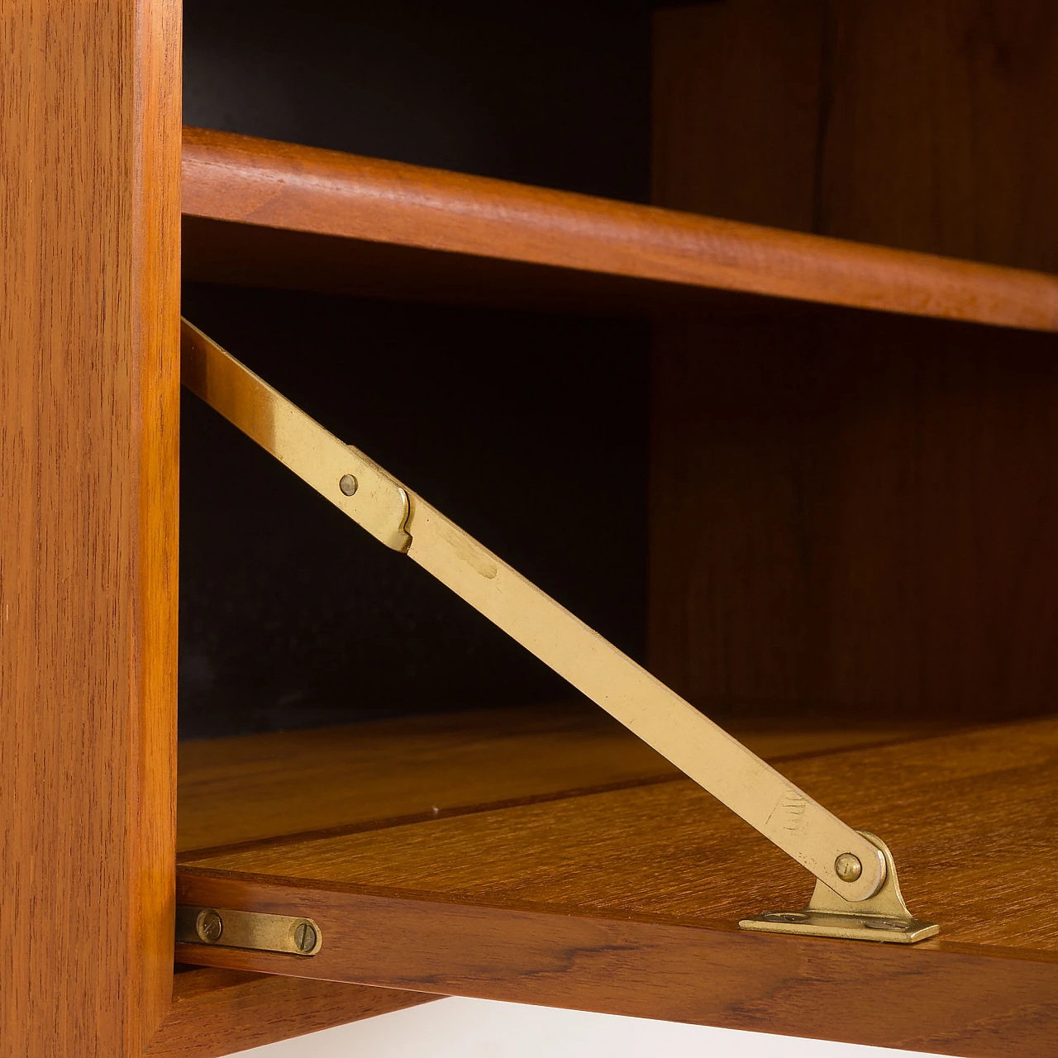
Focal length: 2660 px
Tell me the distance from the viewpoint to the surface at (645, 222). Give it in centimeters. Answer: I'd say 65.5 centimeters.
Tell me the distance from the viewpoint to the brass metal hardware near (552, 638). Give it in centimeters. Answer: I'd say 54.1 centimeters.
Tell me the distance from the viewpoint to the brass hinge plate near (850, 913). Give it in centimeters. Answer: I'd say 50.1 centimeters.
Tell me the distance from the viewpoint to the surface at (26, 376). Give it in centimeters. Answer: I'd say 55.5 centimeters.
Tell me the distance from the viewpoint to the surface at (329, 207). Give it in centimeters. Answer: I'd say 58.2 centimeters.
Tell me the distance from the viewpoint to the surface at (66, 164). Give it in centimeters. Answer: I'd say 55.1 centimeters.
